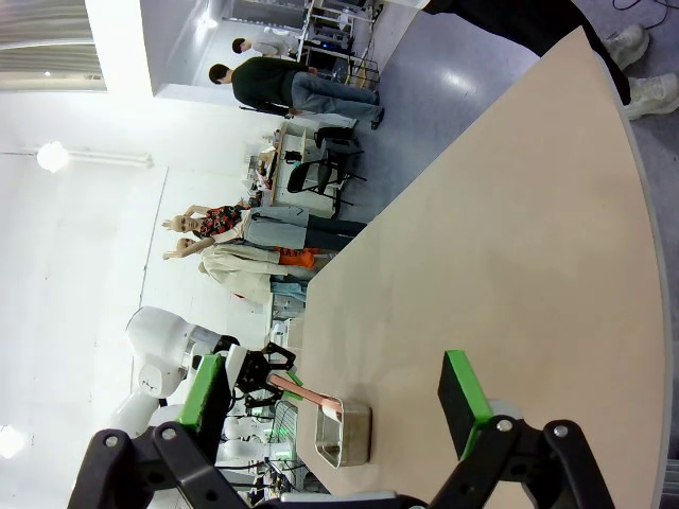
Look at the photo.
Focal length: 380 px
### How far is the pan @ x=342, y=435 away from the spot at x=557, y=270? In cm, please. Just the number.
44.8

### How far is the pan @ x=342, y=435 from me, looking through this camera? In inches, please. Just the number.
23.3

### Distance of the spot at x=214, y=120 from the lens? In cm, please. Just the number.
434.4

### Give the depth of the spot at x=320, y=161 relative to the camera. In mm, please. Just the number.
3887

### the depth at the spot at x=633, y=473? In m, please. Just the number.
0.176

